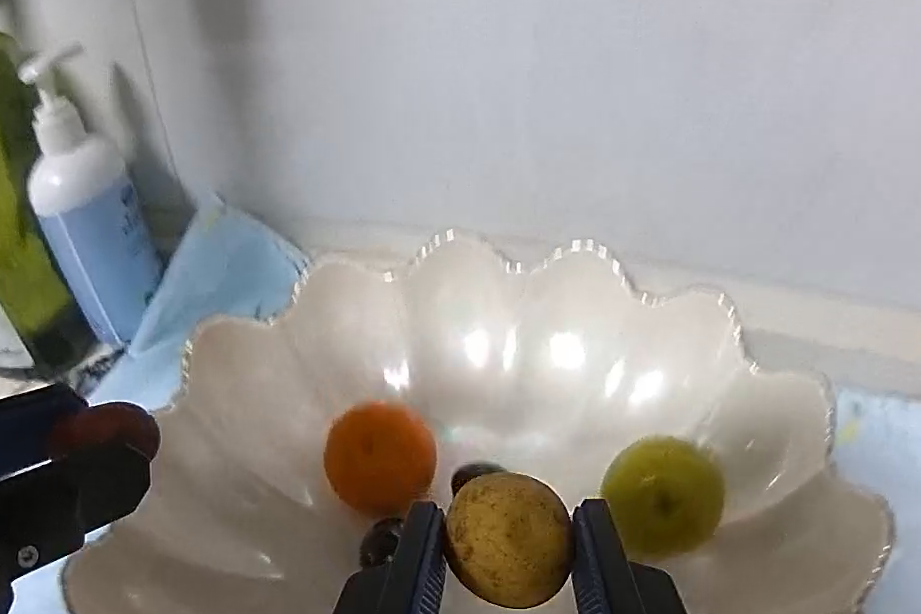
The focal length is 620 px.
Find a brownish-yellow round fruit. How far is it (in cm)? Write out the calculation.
Location: (507, 541)
Endpoints: (509, 472), (509, 608)
Apparent size = 608 − 472 = 136 px
Physical size ≈ 2.6 cm
Distance from the camera = focal length × physical size ÷ apparent size = 620 × 2.6 ÷ 136 = 11.9 cm
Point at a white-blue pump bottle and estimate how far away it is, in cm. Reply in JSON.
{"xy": [85, 224], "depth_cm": 26.3}
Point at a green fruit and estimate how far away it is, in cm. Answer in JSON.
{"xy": [665, 494], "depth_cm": 21.4}
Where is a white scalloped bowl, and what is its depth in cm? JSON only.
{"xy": [260, 494], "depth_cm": 24.5}
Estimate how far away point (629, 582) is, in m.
0.09
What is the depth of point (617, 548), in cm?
10.1
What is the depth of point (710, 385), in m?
0.25
